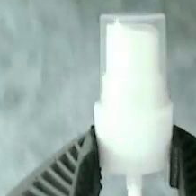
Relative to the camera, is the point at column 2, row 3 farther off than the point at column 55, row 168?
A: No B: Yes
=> B: Yes
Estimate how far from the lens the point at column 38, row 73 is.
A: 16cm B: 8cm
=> A: 16cm
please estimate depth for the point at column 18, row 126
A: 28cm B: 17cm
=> B: 17cm
